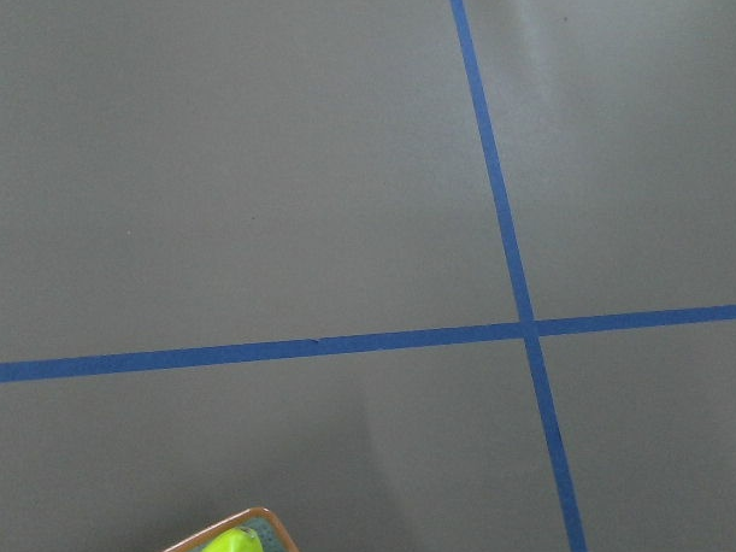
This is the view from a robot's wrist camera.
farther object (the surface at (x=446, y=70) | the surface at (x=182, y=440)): the surface at (x=446, y=70)
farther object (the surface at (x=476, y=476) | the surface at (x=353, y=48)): the surface at (x=353, y=48)
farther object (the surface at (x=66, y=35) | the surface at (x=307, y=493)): the surface at (x=66, y=35)
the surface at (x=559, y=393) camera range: 341 mm
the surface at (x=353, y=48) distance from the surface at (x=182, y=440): 282 mm
